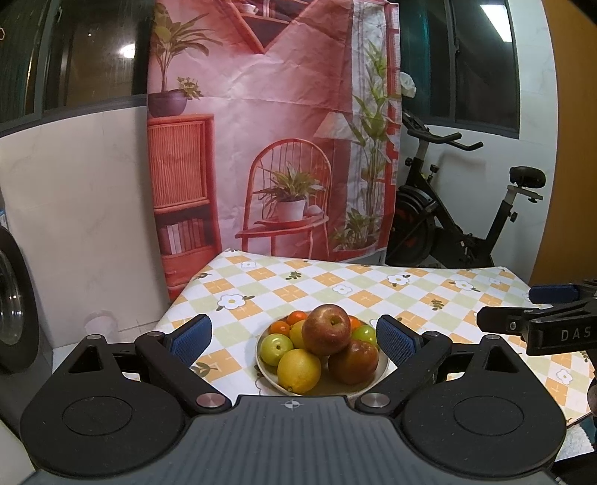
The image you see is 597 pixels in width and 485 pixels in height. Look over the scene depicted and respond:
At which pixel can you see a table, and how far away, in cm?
[429,294], 56.9 cm

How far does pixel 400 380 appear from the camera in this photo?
0.221 feet

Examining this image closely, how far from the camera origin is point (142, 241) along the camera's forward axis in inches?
41.45

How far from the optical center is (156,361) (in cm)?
7.5

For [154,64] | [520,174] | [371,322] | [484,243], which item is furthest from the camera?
[484,243]

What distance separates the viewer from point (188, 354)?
109 millimetres

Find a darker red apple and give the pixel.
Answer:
[354,361]

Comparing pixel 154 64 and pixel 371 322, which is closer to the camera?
pixel 371 322

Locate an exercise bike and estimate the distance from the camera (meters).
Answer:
(443, 215), 1.346 meters

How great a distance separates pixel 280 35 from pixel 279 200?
0.652 metres

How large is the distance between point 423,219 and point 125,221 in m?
1.471

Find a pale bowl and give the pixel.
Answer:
(377, 377)

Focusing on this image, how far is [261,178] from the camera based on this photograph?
0.980 m

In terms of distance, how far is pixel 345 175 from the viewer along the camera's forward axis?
1.219 meters

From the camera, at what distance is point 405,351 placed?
0.336 ft

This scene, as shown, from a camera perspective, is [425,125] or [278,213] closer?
[278,213]

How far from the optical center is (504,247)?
1298 millimetres

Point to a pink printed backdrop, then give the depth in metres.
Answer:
(268, 123), 0.918 metres

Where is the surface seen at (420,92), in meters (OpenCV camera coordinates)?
(0.930, -1.163, 1.639)

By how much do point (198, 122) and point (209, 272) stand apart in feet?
1.578

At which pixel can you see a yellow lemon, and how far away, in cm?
[298, 371], 31.5 cm

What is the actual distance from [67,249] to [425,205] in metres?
1.755

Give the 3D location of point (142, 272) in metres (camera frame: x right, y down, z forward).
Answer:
(-0.656, 0.086, 1.091)
